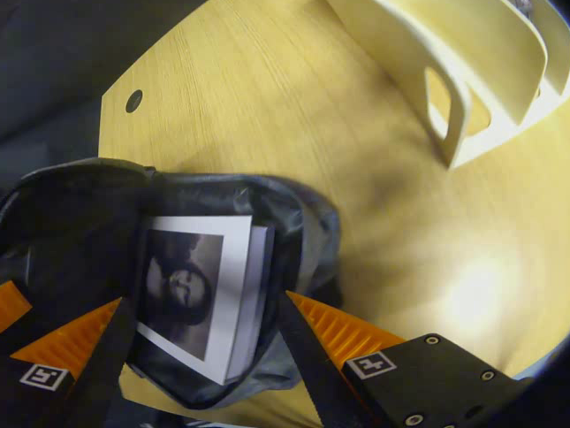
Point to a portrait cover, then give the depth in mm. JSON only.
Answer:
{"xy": [191, 286], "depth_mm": 246}

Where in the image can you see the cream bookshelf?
(421, 30)

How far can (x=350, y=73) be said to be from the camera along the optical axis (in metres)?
0.26

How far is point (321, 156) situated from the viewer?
0.889 feet

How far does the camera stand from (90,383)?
0.07 meters

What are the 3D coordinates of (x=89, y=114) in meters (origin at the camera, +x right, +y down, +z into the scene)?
(-0.550, -0.329, 0.627)

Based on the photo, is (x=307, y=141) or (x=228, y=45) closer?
(x=307, y=141)

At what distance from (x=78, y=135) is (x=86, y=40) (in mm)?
408

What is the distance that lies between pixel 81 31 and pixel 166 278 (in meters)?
0.56

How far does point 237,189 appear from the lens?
0.26m

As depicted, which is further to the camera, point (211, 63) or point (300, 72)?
point (211, 63)

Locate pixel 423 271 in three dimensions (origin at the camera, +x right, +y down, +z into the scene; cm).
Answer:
(11.7, 5.3, 20.9)

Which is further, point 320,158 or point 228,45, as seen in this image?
point 228,45

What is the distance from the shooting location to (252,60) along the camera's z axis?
13.23 inches

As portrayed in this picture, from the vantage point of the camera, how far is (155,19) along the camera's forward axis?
0.40 metres

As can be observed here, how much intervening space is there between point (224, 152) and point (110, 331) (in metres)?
0.28

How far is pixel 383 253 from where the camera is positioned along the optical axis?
9.02 inches

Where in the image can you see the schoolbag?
(49, 251)

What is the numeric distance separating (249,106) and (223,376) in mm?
334

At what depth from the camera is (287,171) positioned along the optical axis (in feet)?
0.94
